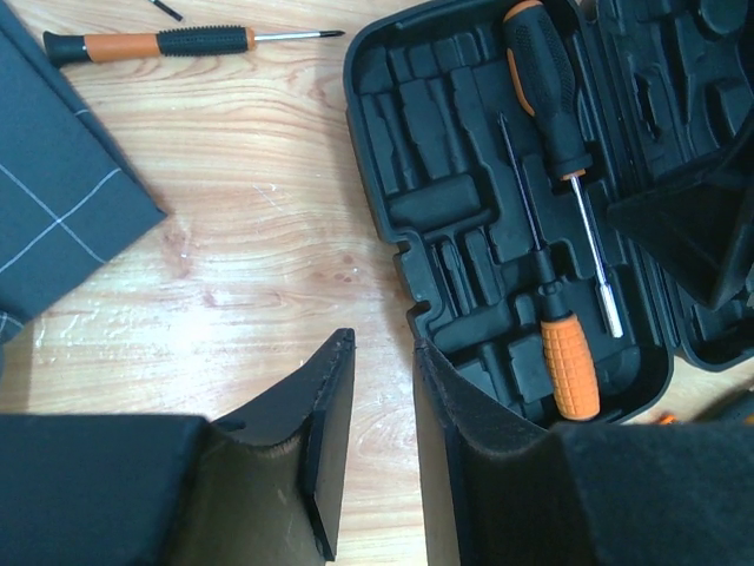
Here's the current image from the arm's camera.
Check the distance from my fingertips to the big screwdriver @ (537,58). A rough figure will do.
19 cm.
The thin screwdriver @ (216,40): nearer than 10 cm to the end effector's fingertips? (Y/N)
N.
